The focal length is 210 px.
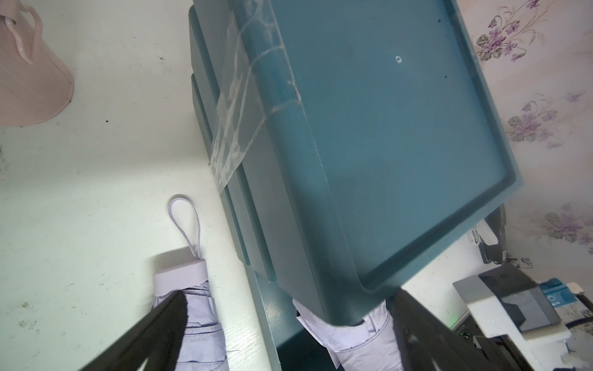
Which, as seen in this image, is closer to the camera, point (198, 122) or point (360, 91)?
point (360, 91)

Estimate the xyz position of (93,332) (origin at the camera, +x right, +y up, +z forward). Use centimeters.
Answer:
(-20.4, -14.3, 21.2)

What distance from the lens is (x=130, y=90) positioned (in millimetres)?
264

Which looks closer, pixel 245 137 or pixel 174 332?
pixel 174 332

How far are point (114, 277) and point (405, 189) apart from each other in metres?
0.294

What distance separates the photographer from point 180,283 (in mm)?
226

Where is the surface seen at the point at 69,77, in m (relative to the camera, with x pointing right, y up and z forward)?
(-0.254, 0.113, 0.236)

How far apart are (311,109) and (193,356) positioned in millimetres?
255

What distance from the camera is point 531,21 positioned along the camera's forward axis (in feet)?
1.551

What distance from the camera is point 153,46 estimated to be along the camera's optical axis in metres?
0.285

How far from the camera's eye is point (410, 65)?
5.14 inches

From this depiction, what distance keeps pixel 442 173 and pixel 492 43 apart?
26.51 inches

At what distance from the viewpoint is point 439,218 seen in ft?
0.386

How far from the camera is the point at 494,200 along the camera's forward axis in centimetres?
13.9

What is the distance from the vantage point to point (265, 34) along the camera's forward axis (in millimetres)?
86

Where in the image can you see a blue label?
(555,290)

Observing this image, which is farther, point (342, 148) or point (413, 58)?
point (413, 58)

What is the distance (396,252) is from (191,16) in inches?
8.00
